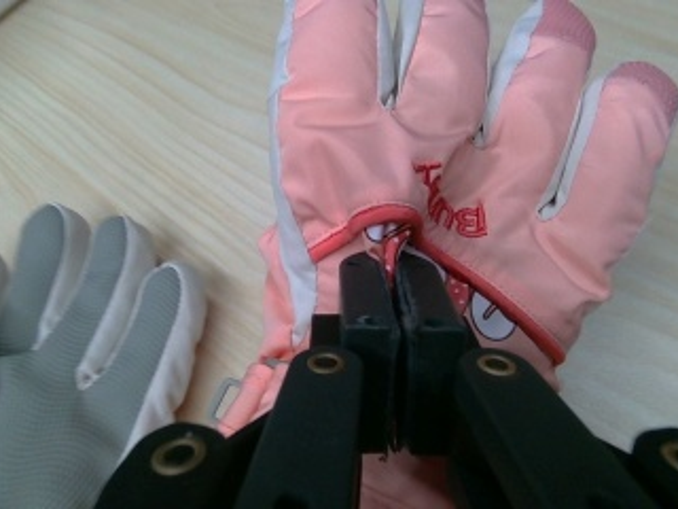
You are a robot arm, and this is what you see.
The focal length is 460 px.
Euclidean distance the pink glove seen at x=441, y=160 to the spot at x=674, y=22	16.9 centimeters.
viewer distance to the spot at x=674, y=22	19.8 centimeters.
estimated depth of the spot at x=450, y=32	10.8 centimeters.
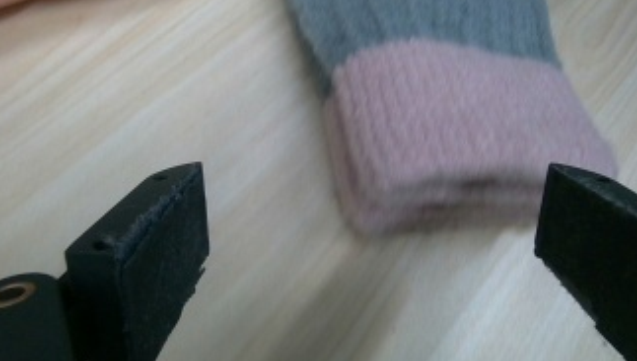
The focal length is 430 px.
Euclidean distance the spot at x=178, y=217 to the pink ribbed cuff seen at x=458, y=141	8.9 centimeters.
viewer distance to the pink ribbed cuff seen at x=458, y=141	13.1 centimeters.
estimated depth of the spot at x=426, y=326	13.6 centimeters.
